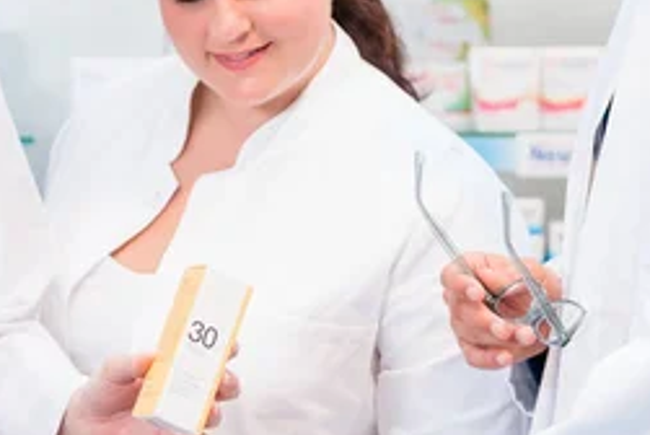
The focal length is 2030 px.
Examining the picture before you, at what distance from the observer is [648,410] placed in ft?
6.58

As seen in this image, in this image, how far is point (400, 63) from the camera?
9.69 ft

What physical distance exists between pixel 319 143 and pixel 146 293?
0.30 m

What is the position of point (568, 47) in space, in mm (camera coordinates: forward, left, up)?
(4398, -525, 366)

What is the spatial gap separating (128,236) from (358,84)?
37cm

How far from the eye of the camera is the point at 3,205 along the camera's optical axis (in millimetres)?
2616

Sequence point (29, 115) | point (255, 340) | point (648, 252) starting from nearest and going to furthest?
point (648, 252)
point (255, 340)
point (29, 115)

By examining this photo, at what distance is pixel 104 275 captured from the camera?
2.68 metres

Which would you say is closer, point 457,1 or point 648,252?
point 648,252

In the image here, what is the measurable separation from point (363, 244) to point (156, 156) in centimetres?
36

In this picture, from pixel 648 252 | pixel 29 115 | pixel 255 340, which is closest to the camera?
pixel 648 252

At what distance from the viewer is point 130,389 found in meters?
2.44

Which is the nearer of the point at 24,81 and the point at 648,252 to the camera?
the point at 648,252

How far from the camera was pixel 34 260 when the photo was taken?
8.65ft

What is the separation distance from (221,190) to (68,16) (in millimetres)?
1873

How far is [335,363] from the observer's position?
2.52 meters

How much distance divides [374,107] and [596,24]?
1.95m

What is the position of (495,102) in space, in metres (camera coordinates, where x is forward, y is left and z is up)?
(4.30, -0.36, 0.24)

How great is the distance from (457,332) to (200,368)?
34cm

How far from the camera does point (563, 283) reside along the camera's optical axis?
93.1 inches

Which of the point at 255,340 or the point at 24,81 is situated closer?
the point at 255,340

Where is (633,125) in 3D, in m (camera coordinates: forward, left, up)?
(2.21, -0.33, 0.10)

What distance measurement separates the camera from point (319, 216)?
2598 millimetres
